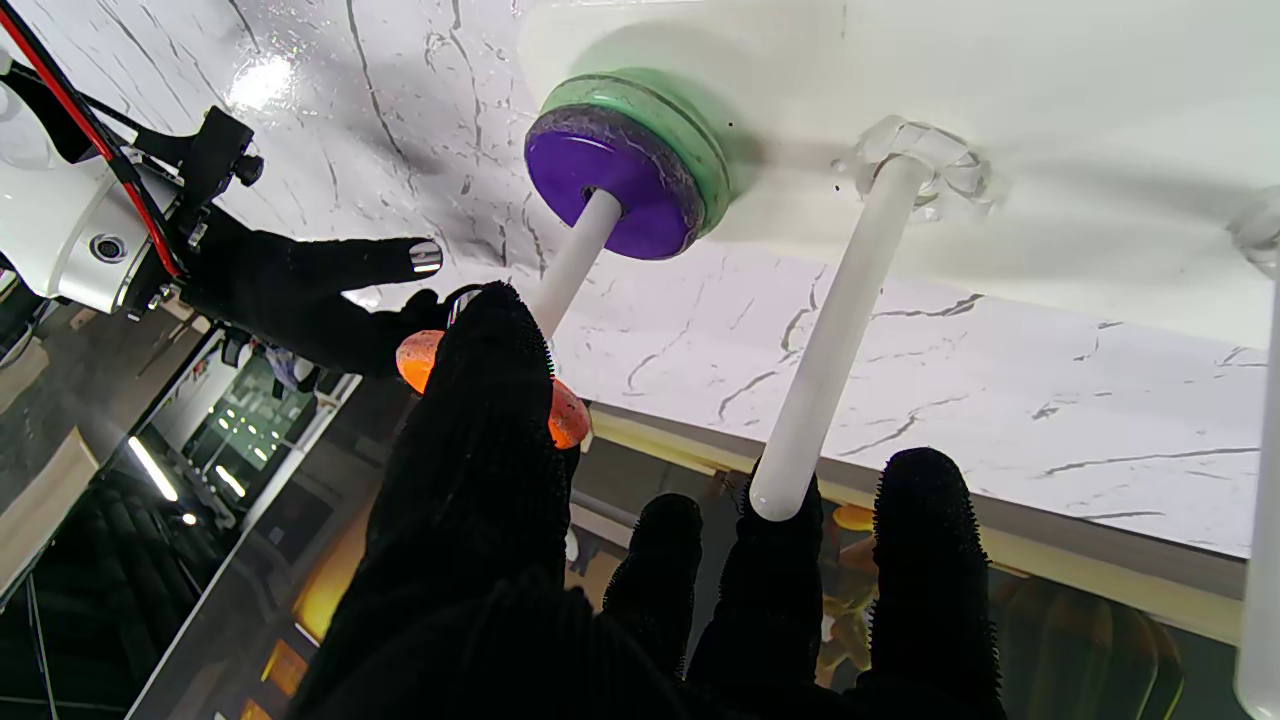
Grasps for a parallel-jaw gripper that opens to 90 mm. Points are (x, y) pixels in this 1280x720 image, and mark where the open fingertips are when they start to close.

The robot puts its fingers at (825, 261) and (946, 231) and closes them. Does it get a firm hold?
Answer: Yes

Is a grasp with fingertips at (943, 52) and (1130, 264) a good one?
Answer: No

